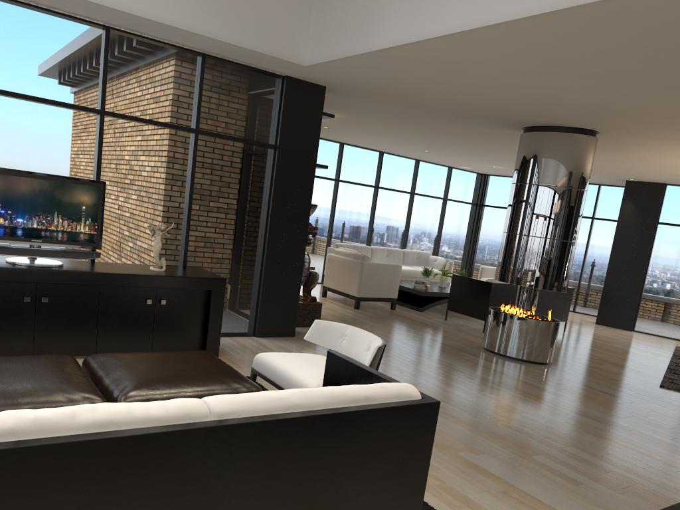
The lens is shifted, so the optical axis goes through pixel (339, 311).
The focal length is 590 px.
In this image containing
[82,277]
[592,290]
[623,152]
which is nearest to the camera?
[82,277]

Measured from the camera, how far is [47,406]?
268 centimetres

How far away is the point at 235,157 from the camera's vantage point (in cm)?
591

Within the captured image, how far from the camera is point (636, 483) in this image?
3.83 meters

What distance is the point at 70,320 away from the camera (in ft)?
15.4

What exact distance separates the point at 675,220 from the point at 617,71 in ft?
24.5

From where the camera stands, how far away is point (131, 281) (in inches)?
189

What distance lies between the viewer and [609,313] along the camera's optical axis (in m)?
11.1

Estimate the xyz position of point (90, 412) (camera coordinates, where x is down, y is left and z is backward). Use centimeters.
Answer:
(30, 74, -175)

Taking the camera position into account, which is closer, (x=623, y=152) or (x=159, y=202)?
(x=159, y=202)

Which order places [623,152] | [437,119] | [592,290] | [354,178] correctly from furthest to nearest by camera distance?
1. [592,290]
2. [354,178]
3. [623,152]
4. [437,119]

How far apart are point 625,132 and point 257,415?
6.03m

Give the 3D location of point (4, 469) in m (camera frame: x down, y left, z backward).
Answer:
(0.42, 0.89, -1.56)

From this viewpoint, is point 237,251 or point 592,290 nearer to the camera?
point 237,251

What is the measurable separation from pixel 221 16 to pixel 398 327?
459 centimetres

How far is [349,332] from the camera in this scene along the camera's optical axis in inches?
166

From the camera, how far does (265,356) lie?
13.2ft

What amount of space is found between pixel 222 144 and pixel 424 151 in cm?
570

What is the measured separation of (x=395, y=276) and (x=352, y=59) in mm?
4826

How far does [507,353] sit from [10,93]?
5708 millimetres

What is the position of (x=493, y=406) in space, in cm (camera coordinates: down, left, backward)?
(82, -133, -509)

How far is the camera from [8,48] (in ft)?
15.2

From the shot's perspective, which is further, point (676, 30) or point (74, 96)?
point (74, 96)
